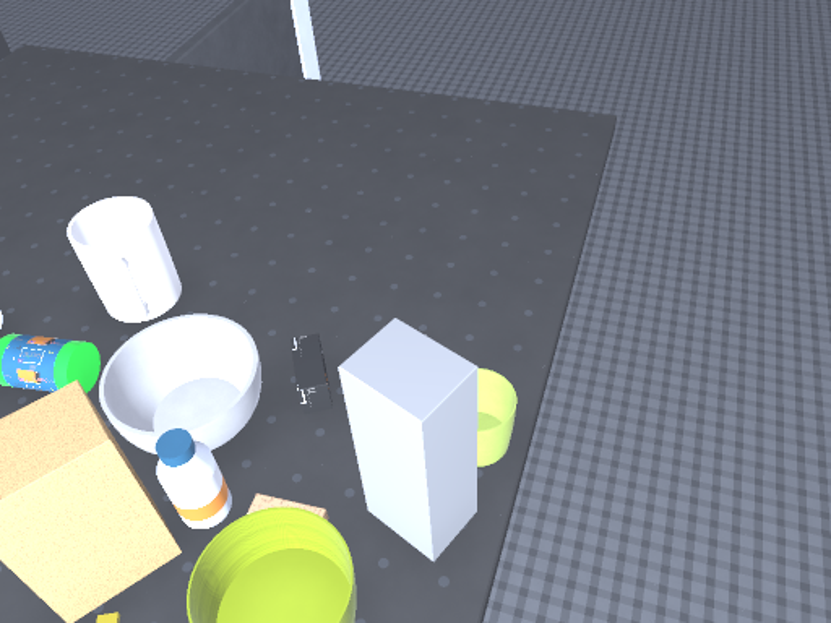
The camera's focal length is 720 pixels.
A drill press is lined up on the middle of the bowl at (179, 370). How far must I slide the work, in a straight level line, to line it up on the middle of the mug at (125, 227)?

approximately 0.214 m

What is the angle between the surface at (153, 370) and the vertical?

approximately 25°

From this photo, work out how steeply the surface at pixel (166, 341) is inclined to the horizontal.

approximately 81°

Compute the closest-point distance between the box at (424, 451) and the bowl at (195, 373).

approximately 0.138 m

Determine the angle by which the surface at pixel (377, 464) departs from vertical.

approximately 0°

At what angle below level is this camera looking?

approximately 46°

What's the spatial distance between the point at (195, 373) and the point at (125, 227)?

approximately 0.215 m

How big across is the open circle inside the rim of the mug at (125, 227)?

approximately 0.085 m

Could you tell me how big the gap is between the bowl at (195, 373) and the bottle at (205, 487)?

approximately 0.008 m

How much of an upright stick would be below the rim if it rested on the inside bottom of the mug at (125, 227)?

approximately 0.107 m

